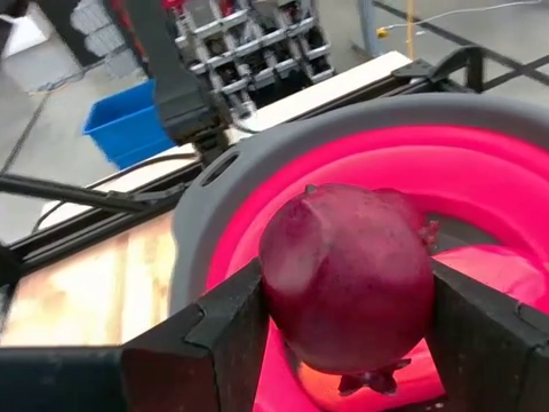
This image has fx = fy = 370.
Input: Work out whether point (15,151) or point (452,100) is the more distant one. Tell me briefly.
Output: Farther: point (15,151)
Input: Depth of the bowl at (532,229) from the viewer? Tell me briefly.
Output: Roughly 176 millimetres.
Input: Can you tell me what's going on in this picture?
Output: A black gripper is holding a round, dark red pomegranate-like fruit over a pink and grey bowl, with a wooden surface and a blue bin nearby.
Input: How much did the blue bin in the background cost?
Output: I can't tell the blue bin's price from a photo.
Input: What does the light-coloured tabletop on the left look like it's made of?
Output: Wood
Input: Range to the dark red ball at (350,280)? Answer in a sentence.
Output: The dark red ball at (350,280) sits about 78 millimetres away.
